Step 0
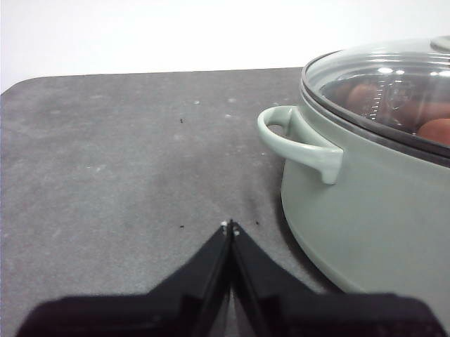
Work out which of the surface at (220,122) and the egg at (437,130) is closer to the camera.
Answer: the egg at (437,130)
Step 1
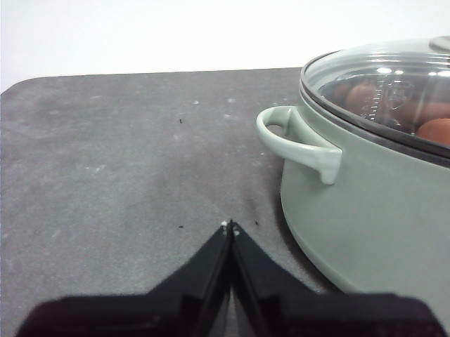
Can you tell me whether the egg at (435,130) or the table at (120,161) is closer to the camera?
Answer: the egg
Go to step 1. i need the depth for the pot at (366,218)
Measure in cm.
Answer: roughly 18.5 cm
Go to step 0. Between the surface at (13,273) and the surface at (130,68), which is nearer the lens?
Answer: the surface at (13,273)
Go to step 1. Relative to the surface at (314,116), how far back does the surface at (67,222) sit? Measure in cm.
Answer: roughly 10.2 cm
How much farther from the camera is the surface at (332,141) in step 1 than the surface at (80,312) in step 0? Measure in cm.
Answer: 13.4 cm
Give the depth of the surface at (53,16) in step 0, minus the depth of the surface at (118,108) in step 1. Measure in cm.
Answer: 10.8 cm
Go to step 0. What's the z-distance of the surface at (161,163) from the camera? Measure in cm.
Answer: roughly 39.8 cm
